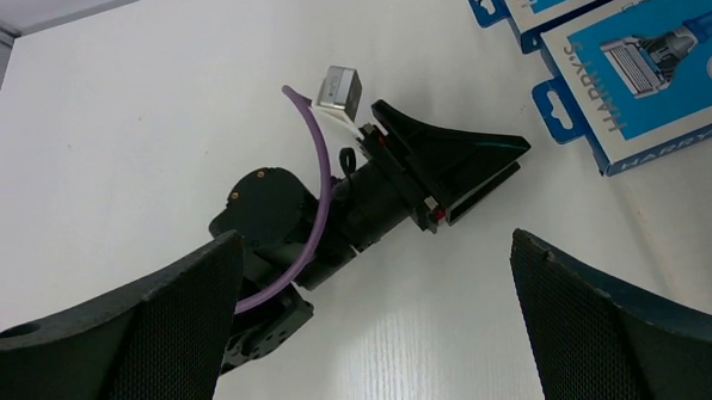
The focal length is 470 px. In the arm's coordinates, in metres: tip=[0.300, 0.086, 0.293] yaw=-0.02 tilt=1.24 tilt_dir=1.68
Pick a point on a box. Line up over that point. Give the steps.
Box: at (660, 67)
Where the gripper would land: (495, 306)
Gap right in the picture ≈ 0.136 m
Gap up in the picture ≈ 0.142 m
Picture right, in the arm's axes = (cos(yaw), sin(yaw)) = (cos(-0.02), sin(-0.02)) = (1.000, -0.020)
Picture up, in the arm's axes = (-sin(yaw), cos(yaw)) = (0.020, 1.000)
Move = gap right × picture right + gap up × picture up = 0.136 × (1.000, -0.020) + 0.142 × (0.020, 1.000) = (0.139, 0.139) m
Goal = tip + move = (0.300, 0.086) + (0.139, 0.139) = (0.439, 0.225) m
Length of the move = √(0.139² + 0.139²) = 0.197 m
Lined up before the move (within 0.02 m)? 0.197 ≥ 0.02, so no
